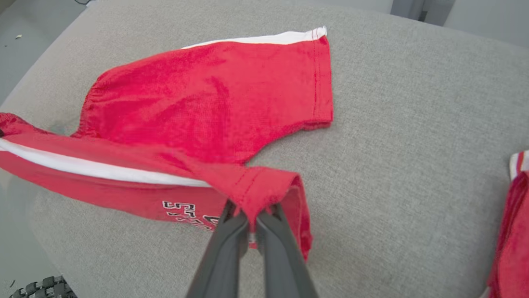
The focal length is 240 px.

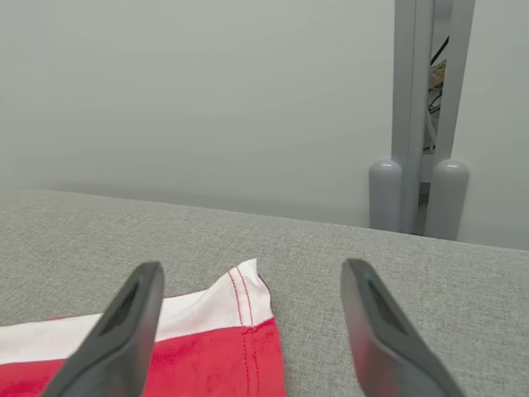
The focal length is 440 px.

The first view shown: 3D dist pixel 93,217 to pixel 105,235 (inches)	1.2
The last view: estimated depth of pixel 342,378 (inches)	9.1
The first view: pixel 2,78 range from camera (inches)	52.5
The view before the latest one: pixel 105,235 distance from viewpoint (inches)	10.0
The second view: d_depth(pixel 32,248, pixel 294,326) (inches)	3.9
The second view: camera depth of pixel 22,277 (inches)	12.8
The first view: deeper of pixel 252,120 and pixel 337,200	pixel 252,120
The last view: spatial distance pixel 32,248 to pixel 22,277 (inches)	1.2
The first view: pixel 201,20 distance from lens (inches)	15.5
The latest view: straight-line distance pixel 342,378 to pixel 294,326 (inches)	1.4
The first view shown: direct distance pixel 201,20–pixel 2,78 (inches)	72.7
